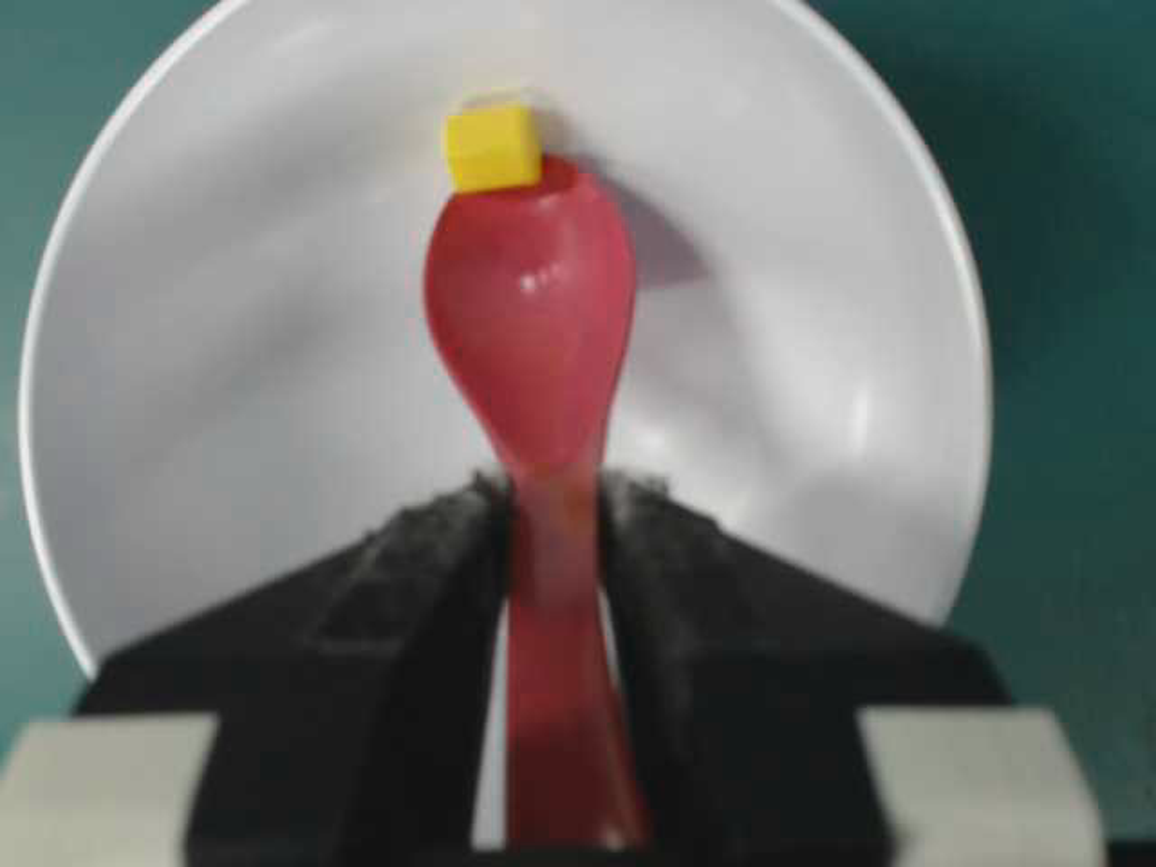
The breadth of the yellow block near <492, 147> is about 1.5 cm.
The distance between the lens and the yellow block near <492, 147> is 19.2 cm.
The white bowl near <219, 362> lies at roughly 20.4 cm from the camera.
